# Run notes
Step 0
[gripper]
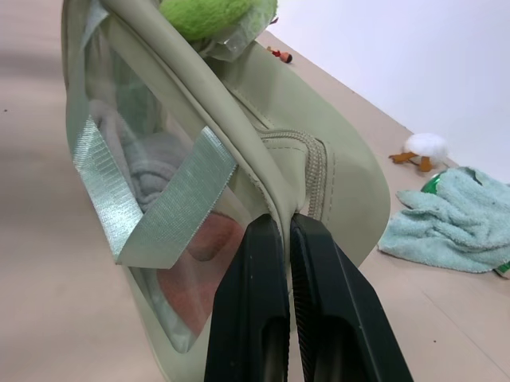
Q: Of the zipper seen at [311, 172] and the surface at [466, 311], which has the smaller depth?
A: the zipper seen at [311, 172]
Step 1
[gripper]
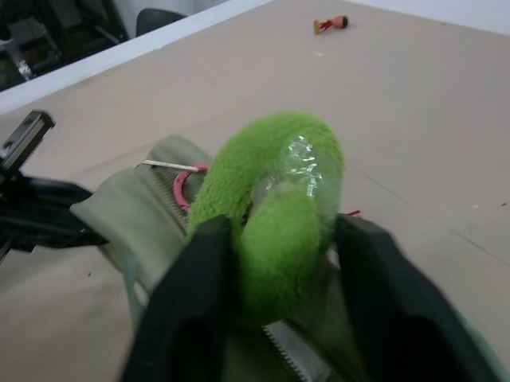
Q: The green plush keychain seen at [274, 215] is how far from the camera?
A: approximately 0.081 metres
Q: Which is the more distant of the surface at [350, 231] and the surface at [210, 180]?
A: the surface at [210, 180]
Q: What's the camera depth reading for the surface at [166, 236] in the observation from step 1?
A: approximately 0.126 metres
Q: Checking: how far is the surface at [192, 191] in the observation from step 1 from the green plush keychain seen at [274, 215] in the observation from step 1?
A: approximately 0.066 metres
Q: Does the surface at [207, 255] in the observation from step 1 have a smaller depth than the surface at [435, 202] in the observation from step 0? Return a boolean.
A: true
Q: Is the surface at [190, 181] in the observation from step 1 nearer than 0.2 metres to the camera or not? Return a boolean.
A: true
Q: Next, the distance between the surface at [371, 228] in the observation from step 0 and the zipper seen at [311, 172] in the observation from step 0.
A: approximately 0.045 metres
